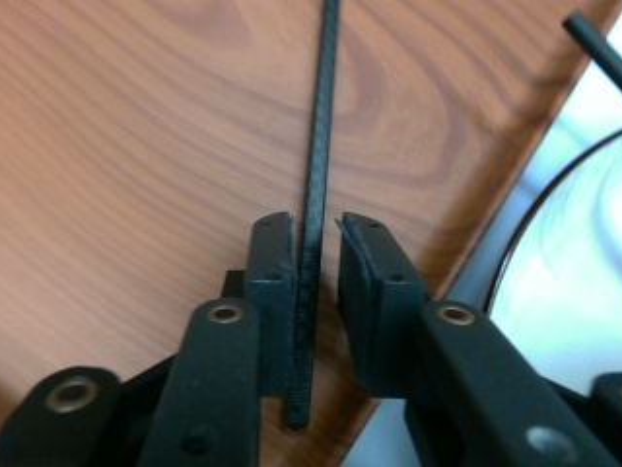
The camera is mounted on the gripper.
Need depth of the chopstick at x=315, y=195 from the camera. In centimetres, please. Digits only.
11.8
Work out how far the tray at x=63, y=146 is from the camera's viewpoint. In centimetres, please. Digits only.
10.9
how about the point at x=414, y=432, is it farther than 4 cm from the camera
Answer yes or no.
Yes.
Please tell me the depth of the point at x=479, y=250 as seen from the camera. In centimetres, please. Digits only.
13.0
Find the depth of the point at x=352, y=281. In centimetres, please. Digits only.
8.7
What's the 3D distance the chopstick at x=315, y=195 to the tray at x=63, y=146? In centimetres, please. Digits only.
7.0
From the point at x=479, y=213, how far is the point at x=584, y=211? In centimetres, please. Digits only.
3.1
